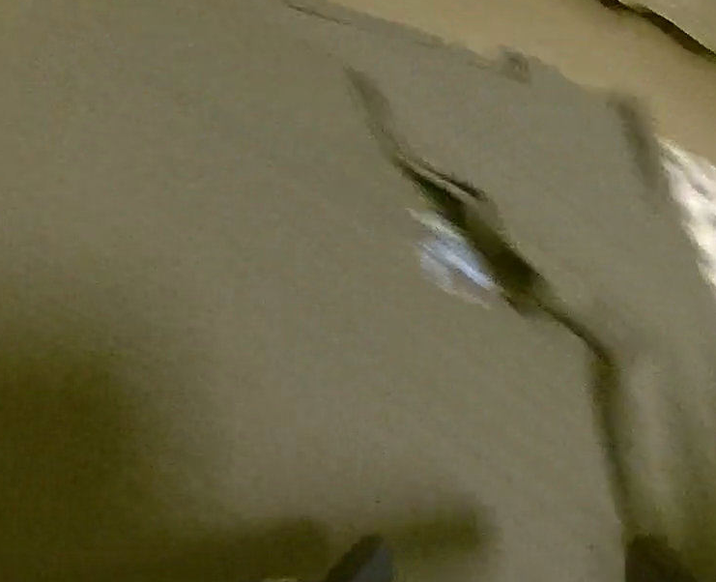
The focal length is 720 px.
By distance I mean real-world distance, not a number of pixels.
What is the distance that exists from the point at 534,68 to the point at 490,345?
22.6 centimetres

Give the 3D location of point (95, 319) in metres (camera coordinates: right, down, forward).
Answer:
(-0.076, 0.006, 0.199)

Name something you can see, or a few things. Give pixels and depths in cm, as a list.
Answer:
- grey cloth [176,281]: 21.7 cm

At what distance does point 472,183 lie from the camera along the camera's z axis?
296mm

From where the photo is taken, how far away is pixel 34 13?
26.1 cm

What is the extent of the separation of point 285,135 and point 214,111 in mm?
29

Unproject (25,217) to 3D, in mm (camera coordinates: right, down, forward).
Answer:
(-105, -25, 210)

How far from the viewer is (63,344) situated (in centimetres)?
19.1

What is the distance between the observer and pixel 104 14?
0.906ft

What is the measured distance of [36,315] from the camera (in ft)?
0.631

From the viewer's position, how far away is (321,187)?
0.873ft

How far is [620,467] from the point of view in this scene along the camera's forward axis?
235mm

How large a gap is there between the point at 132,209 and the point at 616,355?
0.182 m

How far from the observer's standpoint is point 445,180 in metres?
0.286

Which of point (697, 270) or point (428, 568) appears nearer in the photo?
point (428, 568)

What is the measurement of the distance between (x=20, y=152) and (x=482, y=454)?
0.183m

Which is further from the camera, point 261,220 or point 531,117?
point 531,117

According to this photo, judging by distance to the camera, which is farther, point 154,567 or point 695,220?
point 695,220
